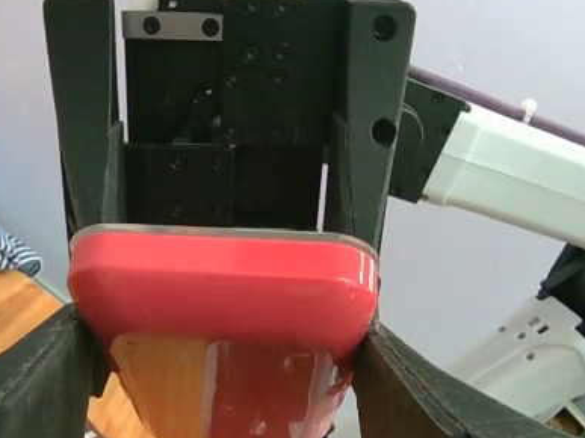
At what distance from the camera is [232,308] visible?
11.6 centimetres

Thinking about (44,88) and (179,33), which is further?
(44,88)

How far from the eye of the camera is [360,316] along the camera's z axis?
0.120 meters

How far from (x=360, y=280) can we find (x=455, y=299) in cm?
65.9

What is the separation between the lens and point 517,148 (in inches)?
13.03

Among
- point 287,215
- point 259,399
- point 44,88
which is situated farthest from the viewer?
point 44,88

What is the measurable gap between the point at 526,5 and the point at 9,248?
0.607 meters

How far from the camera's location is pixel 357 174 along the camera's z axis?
18.2 centimetres

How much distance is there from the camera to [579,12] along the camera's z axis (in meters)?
0.678

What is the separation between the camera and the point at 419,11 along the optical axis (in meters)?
0.670

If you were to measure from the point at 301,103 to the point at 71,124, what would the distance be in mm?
77

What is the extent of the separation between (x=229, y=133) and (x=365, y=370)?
0.344 feet

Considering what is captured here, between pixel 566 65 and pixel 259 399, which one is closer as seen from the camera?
pixel 259 399

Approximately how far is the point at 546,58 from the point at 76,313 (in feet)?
2.228

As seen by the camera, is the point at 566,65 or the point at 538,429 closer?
the point at 538,429

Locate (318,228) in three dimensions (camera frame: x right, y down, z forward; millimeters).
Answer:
(10, 4, 233)

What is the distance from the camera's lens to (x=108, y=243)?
11.6 centimetres

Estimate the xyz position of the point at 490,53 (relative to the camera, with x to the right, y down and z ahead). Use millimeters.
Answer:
(216, -181, 683)

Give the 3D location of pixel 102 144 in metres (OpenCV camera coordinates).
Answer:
(-0.057, -0.022, 0.173)

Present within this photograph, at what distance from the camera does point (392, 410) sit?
10.9cm

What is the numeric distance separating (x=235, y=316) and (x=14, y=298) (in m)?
0.527

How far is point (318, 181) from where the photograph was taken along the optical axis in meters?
0.224

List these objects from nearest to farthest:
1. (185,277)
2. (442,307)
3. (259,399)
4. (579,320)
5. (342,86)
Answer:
(185,277) < (259,399) < (342,86) < (579,320) < (442,307)
